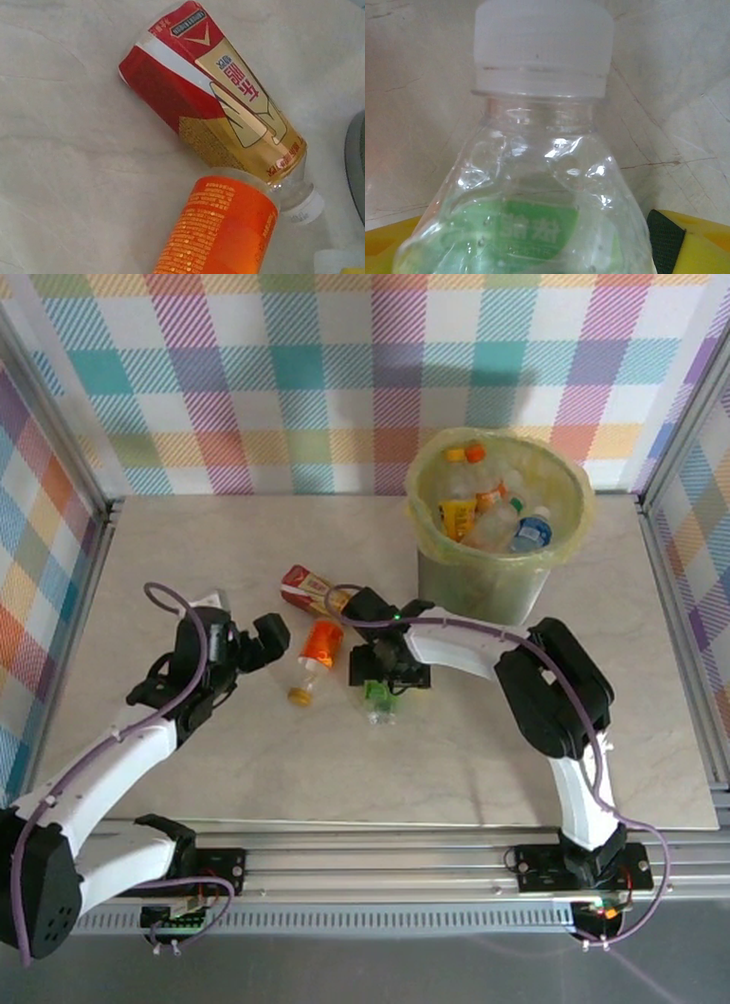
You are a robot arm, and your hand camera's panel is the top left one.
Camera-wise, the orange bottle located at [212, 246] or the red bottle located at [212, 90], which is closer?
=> the orange bottle
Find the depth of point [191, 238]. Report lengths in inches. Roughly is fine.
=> 9 inches
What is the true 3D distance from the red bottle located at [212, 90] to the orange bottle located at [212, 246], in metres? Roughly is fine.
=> 0.10 metres
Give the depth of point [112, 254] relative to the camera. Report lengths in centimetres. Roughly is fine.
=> 23 centimetres
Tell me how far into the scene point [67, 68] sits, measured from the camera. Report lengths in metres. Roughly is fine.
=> 0.27 metres
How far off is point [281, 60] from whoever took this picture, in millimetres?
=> 409 millimetres
